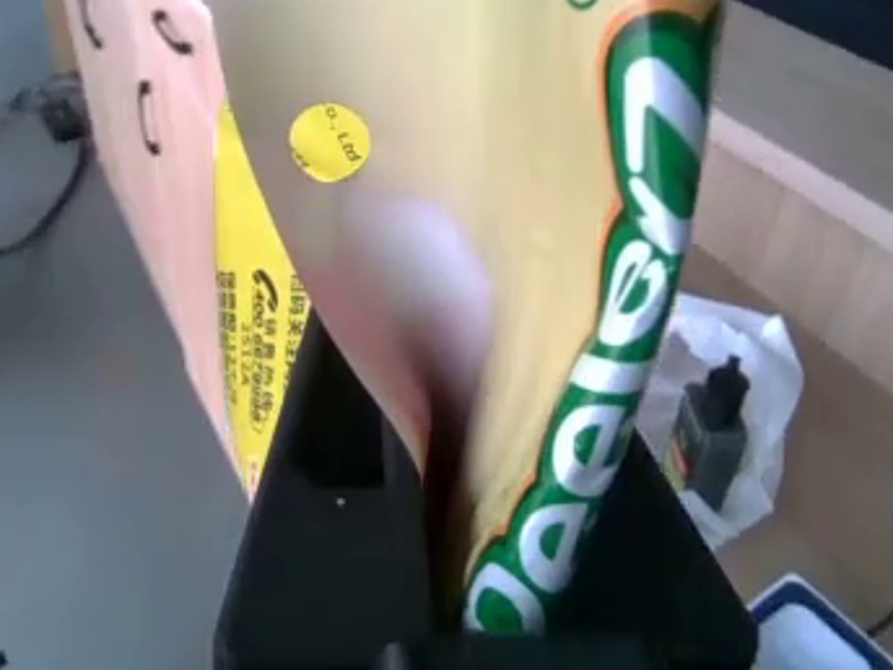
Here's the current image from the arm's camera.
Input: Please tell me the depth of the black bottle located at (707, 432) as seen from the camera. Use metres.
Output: 0.627
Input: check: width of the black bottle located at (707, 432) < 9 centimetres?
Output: yes
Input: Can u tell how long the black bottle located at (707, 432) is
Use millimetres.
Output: 109
